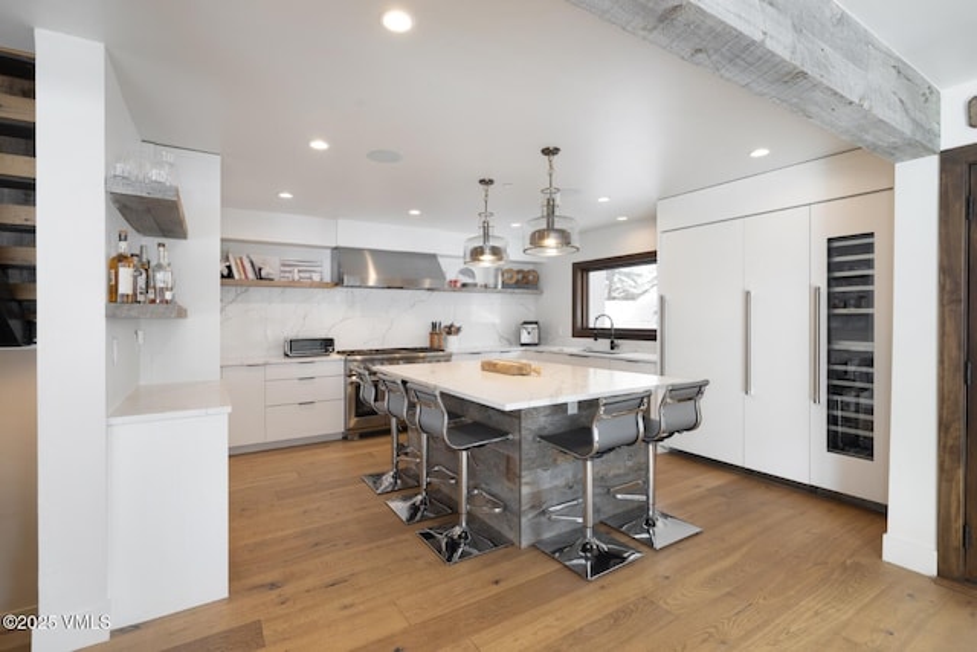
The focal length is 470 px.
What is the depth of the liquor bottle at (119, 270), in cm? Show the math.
Endpoints: (121, 230), (121, 303)
Physical span ≈ 32.2 cm
Span in the image = 303 - 230 = 73 px
Depth = focal length * physical span / span in the image = 470 * 32.2 / 73 = 207.3 cm
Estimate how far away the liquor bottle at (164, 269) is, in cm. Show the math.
Endpoints: (163, 242), (163, 303)
Physical span ≈ 31.2 cm
Span in the image = 303 - 242 = 61 px
Depth = focal length * physical span / span in the image = 470 * 31.2 / 61 = 240.4 cm
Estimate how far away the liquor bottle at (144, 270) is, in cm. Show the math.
Endpoints: (144, 244), (143, 303)
Physical span ≈ 28.1 cm
Span in the image = sqrt((144 - 143)^2 + (303 - 244)^2) = 59 px
Depth = focal length * physical span / span in the image = 470 * 28.1 / 59 = 223.8 cm
